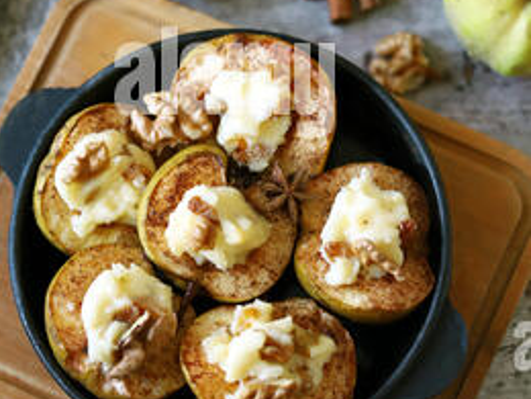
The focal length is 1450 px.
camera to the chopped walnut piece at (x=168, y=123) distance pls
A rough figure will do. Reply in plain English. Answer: The image puts the chopped walnut piece at (x=168, y=123) at a depth of 59 cm.
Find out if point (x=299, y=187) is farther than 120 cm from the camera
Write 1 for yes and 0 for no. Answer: 0
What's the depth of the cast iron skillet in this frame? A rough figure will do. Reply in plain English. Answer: The scene depth at the cast iron skillet is 60 cm.
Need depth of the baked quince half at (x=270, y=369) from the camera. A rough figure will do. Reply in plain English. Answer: From the lens, the baked quince half at (x=270, y=369) is about 56 cm away.
